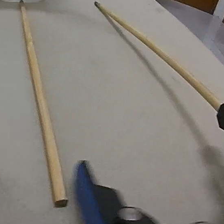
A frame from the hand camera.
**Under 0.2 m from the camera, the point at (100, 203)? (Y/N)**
Y

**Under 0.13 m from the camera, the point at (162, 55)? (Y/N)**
N

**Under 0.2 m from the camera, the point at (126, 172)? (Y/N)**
Y

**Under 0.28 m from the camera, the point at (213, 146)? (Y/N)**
Y

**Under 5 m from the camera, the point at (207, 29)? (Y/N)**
Y

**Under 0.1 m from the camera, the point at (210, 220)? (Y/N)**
N

